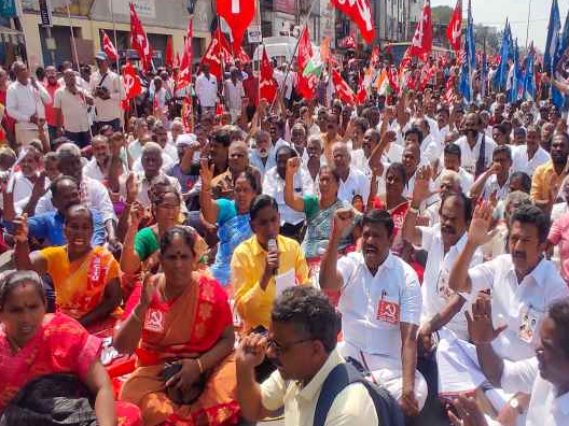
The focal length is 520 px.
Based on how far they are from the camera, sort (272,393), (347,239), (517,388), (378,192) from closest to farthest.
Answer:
(272,393), (517,388), (347,239), (378,192)

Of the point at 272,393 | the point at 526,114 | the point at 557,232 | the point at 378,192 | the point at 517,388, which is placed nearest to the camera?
the point at 272,393

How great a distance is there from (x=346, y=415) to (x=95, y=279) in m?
2.67

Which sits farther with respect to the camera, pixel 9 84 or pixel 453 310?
pixel 9 84

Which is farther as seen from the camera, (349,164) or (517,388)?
(349,164)

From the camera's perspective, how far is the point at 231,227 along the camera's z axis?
196 inches

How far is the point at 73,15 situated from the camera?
21.1 meters

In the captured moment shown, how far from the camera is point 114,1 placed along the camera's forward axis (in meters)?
23.1

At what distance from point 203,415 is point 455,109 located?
842 cm

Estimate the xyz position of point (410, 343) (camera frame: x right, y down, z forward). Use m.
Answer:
(0.75, 0.78, 3.02)

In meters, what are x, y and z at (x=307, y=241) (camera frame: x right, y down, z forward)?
(0.25, 0.29, 5.27)

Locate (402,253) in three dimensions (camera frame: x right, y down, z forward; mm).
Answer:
(1100, 375, 4742)

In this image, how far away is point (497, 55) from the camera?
837 inches

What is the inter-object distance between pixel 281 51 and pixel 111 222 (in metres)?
15.9

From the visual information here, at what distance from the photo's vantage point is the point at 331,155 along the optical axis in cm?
643

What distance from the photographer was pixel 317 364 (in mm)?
1833

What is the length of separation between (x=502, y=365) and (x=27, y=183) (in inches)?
211

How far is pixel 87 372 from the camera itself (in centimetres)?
263

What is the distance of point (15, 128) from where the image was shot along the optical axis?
9.06 metres

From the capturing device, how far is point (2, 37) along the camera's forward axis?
57.7 feet

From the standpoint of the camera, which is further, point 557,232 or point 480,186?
point 480,186

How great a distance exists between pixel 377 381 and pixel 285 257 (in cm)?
114

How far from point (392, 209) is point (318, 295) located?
3.50 metres
